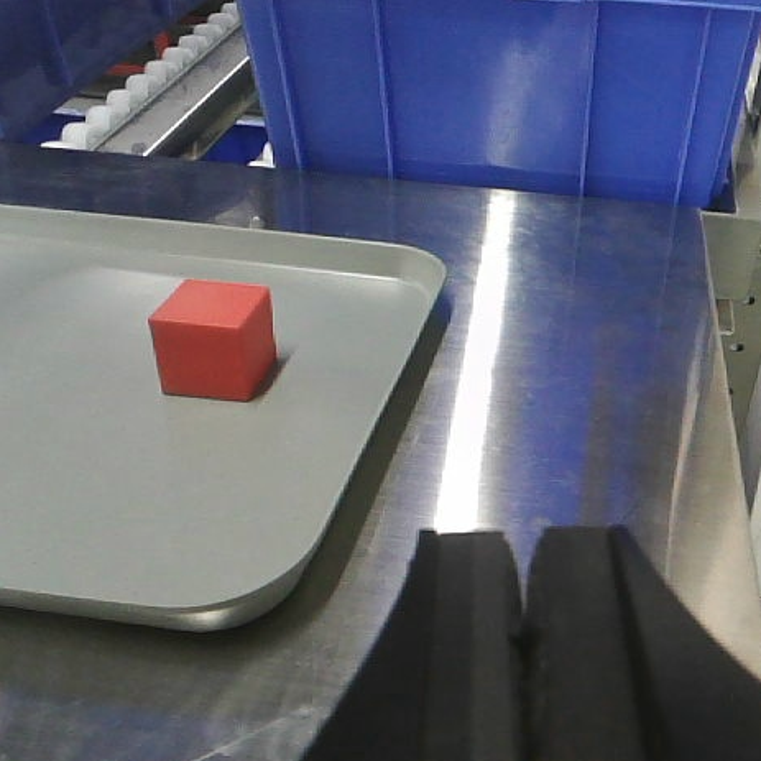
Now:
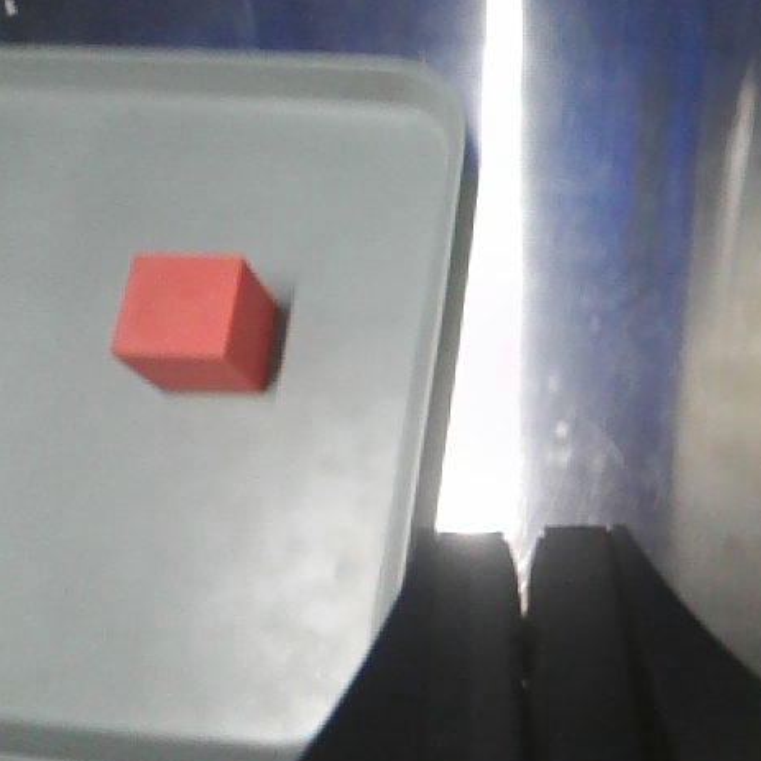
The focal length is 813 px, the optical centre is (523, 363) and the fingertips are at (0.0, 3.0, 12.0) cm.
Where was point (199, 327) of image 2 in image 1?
[222, 313]
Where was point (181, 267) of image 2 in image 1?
[219, 286]
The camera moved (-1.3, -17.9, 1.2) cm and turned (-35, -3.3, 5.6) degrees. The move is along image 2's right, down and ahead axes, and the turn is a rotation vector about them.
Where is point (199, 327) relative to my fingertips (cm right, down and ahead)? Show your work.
In image 1: (222, 313)
Lens distortion: small
With the camera's turn undone = (222, 313) rotated by (35, 3.3, -5.6) degrees = (174, -234)
Parallax in y = -234 - 327 = -561 px
Pixels from centre = -234 - 363 = -597 px
Depth = (focal length * move down - pixels from centre * move ahead) / parallax = (813 * (-17.9) - (-597) * 1.2) / (-561) = (-14552.7 - (-716.4)) / (-561) = -13836.3 / (-561) = 24.7 cm
Right of the camera = (x - centre x) * depth / focal length = (199 - 523) * 24.7 / 813 = -9.8 cm
Down from the camera = (y - centre y) * depth / focal length = (327 - 363) * 24.7 / 813 = -1.1 cm
From the fingertips = (right, down, depth) - fingertips = (-9.8, -1.1, 24.7) - (0.0, 3.0, 12.0) = (-9.8, -4.1, 12.7) cm
If I closed now, would that point be between the fingertips? no
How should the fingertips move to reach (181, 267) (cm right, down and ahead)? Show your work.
In image 1: (219, 286)
Lens distortion: small
With the camera's turn undone = (219, 286) rotated by (35, 3.3, -5.6) degrees = (158, -276)
Parallax in y = -276 - 267 = -543 px
Pixels from centre = -276 - 363 = -639 px
Depth = (focal length * move down - pixels from centre * move ahead) / parallax = (813 * (-17.9) - (-639) * 1.2) / (-543) = (-14552.7 - (-766.8)) / (-543) = -13785.9 / (-543) = 25.4 cm
Right of the camera = (x - centre x) * depth / focal length = (181 - 523) * 25.4 / 813 = -10.7 cm
Down from the camera = (y - centre y) * depth / focal length = (267 - 363) * 25.4 / 813 = -3.0 cm
From the fingertips = (right, down, depth) - fingertips = (-10.7, -3.0, 25.4) - (0.0, 3.0, 12.0) = (-10.7, -6.0, 13.4) cm
If I closed now, would that point be between the fingertips? no
